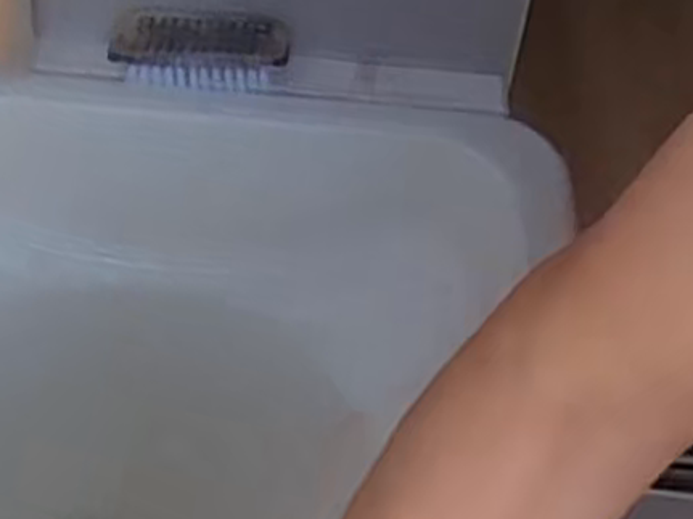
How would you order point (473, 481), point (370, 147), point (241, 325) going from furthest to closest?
point (241, 325) > point (370, 147) > point (473, 481)

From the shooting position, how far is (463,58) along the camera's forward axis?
2.755 feet

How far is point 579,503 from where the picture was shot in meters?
0.371

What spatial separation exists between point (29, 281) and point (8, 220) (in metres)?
0.053

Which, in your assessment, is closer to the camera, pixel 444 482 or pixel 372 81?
pixel 444 482

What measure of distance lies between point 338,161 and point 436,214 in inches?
3.16

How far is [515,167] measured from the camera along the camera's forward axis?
0.784 metres

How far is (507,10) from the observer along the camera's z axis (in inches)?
33.97

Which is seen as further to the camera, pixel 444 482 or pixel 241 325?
pixel 241 325

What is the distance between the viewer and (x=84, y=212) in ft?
2.700

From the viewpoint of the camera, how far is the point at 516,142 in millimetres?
784

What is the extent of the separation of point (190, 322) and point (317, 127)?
194 millimetres

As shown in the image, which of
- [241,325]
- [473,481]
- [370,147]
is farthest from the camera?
[241,325]

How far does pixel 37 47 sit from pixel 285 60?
183mm

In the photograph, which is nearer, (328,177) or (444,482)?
(444,482)

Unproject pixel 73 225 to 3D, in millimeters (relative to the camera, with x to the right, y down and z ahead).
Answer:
(-204, -25, 827)

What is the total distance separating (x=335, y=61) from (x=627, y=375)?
53.6cm

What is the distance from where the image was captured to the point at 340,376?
883mm

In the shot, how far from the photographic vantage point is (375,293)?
85.3 centimetres

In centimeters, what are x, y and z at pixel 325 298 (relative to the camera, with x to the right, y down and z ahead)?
(-1.6, 2.9, 85.9)

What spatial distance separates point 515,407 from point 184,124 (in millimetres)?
477

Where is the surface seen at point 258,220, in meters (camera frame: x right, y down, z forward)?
(-0.065, -0.029, 0.829)

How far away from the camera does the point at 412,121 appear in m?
0.788
